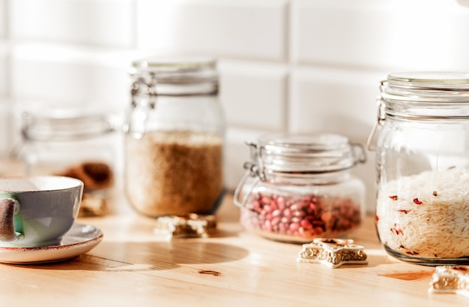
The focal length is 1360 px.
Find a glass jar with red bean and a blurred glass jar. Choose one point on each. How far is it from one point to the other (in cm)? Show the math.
Glass jar with red bean: pixel (301, 187), depth ≈ 129.6 cm
Blurred glass jar: pixel (174, 137), depth ≈ 140.6 cm
Offset in the image plane ≈ 13.5 cm
Depth offset = 140.6 - 129.6 = 11.0 cm
Distance = √(offset in the image plane² + depth offset²) = √(13.5² + 11.0²) = 17.4 cm
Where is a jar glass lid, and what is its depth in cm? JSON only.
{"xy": [308, 152], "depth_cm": 130.2}
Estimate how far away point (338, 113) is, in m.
1.436
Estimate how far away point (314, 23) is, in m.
1.445
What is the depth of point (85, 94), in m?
1.716
